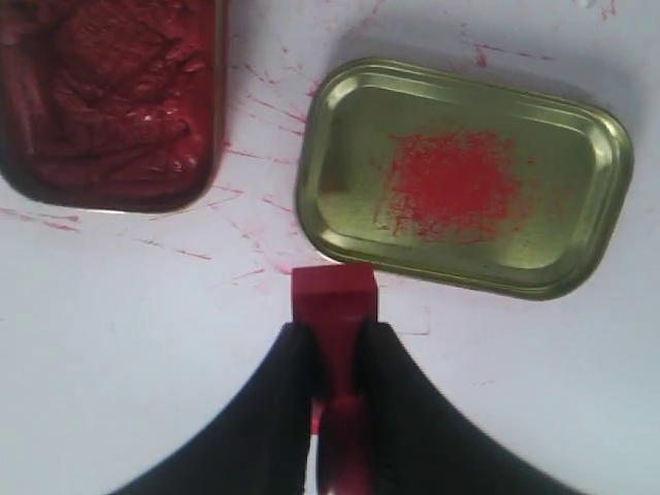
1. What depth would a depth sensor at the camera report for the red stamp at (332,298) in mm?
114 millimeters.
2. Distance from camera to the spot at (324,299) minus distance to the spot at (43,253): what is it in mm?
-109 millimeters.
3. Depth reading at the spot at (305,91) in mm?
207 millimeters.
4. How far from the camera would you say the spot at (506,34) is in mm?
204 millimeters.
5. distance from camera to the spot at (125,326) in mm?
232 millimeters.
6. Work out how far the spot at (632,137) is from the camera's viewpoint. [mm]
217 millimeters.
